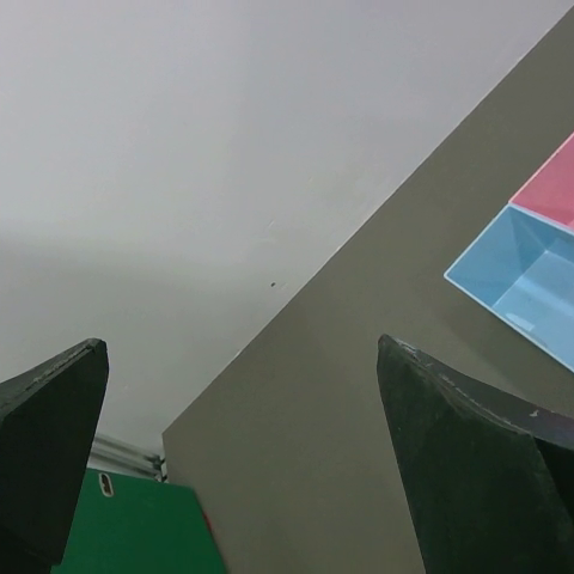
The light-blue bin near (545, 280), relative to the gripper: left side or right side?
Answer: right
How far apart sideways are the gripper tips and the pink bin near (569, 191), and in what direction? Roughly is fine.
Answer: right: 27 cm
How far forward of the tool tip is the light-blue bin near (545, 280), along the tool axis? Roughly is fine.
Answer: 17 cm
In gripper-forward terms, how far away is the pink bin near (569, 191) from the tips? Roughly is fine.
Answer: 22 cm
